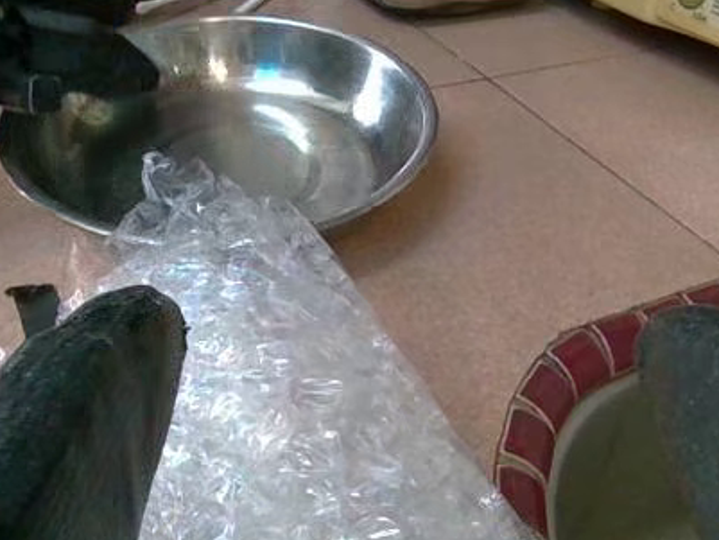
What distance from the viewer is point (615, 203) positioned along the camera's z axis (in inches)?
11.32

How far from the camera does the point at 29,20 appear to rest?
25.3 centimetres

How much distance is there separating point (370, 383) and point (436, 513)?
34 mm

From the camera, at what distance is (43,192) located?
25.0 centimetres

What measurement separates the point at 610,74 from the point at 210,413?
12.19 inches

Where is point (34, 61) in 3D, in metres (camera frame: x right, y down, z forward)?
(-0.115, -0.074, 0.256)

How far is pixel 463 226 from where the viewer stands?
0.28 metres

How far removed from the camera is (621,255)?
261mm

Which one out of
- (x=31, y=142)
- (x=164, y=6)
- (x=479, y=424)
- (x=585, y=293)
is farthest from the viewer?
(x=164, y=6)

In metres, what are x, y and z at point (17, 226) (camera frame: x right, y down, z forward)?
(-0.134, -0.017, 0.281)

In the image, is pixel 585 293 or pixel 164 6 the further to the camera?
pixel 164 6

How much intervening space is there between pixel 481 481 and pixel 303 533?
3.6 cm

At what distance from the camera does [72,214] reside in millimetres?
239

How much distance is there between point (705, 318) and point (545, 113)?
0.28 m

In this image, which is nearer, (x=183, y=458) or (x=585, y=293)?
(x=183, y=458)

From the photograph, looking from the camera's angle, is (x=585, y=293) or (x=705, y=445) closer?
(x=705, y=445)

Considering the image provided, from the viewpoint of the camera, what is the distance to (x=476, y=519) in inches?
5.19

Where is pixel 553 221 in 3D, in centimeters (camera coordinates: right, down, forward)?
(7.5, -1.9, 27.8)

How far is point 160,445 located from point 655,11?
375 mm

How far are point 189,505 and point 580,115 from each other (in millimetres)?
275

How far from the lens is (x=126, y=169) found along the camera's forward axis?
29.6 cm

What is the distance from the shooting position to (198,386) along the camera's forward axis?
0.533 feet

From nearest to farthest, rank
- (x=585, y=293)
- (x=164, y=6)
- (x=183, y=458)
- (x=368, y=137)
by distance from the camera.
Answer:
(x=183, y=458), (x=585, y=293), (x=368, y=137), (x=164, y=6)
